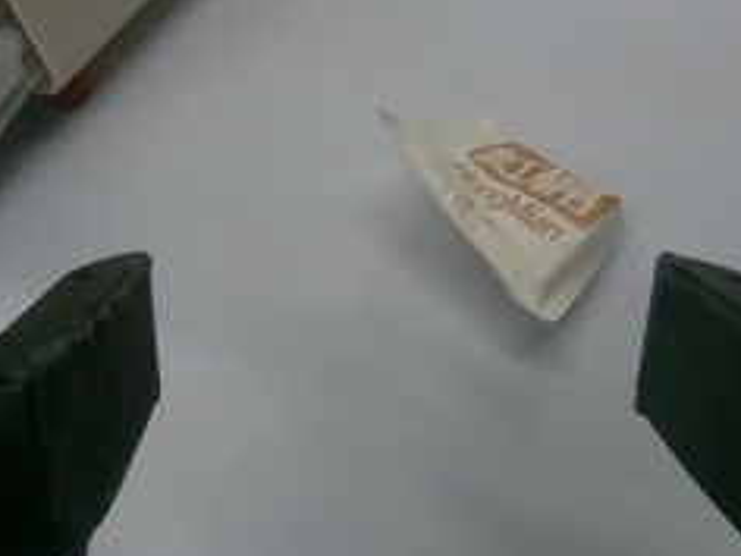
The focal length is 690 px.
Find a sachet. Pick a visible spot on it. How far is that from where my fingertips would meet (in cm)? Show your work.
Where the fingertips would meet: at (388, 284), depth ≈ 11.2 cm
Sachet: at (519, 205), depth ≈ 17.0 cm
Ahead = object depth − fingertip depth = 17.0 − 11.2 = 5.8 cm
Right of the fingertips ≈ 3.7 cm
Down from the fingertips ≈ -1.6 cm
Distance = √(ahead² + right² + down²) = √(5.8² + 3.7² + (-1.6)²) = 7.1 cm
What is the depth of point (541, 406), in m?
0.151
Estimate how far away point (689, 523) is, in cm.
13.2
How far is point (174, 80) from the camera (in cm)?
25.1
